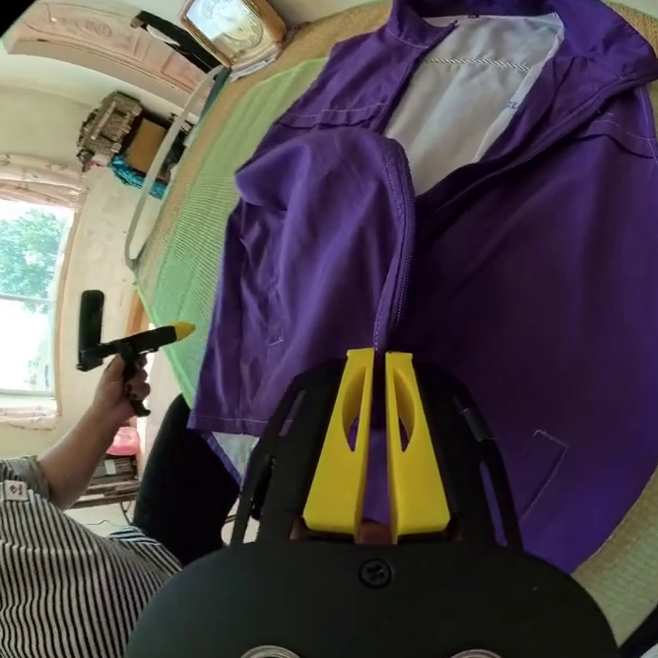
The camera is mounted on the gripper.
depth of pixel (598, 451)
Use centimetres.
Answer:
roughly 11.1 cm
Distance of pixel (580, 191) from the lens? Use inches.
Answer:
roughly 5.3 in
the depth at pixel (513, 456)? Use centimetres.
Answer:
roughly 14.8 cm
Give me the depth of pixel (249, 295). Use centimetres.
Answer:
roughly 36.0 cm
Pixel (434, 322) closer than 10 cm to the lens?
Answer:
no
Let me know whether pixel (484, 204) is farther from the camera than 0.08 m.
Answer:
yes
